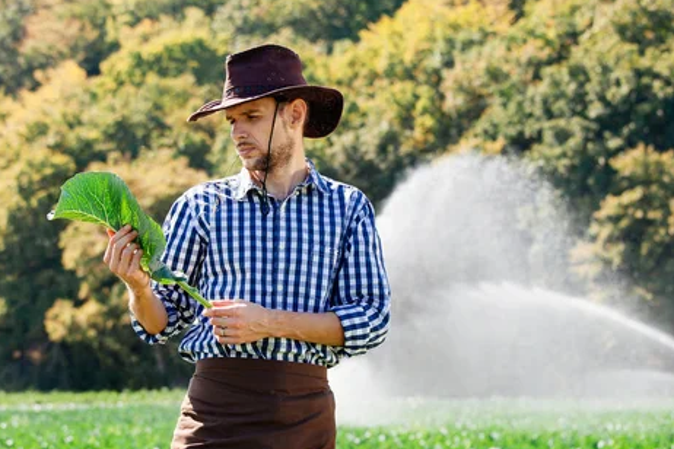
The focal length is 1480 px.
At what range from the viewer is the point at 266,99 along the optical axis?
150 inches

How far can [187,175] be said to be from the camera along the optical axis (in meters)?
43.7

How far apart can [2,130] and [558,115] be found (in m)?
22.9

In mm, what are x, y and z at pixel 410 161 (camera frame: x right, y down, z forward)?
(1995, -1718, 40069)

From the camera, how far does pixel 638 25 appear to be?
123 ft

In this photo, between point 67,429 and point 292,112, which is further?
point 67,429

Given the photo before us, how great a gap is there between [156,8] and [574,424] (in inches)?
2423

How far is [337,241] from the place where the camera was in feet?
12.5

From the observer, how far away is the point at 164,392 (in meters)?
37.9

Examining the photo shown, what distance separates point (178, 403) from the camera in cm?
3281

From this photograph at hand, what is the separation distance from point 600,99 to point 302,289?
33327 millimetres

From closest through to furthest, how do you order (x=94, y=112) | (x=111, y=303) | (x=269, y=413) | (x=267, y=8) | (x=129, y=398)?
(x=269, y=413), (x=129, y=398), (x=111, y=303), (x=94, y=112), (x=267, y=8)

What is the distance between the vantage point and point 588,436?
13.0 meters

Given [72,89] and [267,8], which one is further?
[267,8]

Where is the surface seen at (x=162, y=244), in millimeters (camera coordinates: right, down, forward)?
(-418, 47, 3554)

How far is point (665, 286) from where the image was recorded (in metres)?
33.8

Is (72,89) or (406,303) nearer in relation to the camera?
(406,303)

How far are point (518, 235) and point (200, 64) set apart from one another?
907 inches

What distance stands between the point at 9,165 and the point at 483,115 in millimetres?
19107

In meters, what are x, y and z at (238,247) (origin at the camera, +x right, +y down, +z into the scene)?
(-0.25, 0.06, 3.77)

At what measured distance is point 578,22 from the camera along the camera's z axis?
39.7m

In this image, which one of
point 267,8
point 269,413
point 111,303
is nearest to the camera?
point 269,413

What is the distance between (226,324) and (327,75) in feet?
148
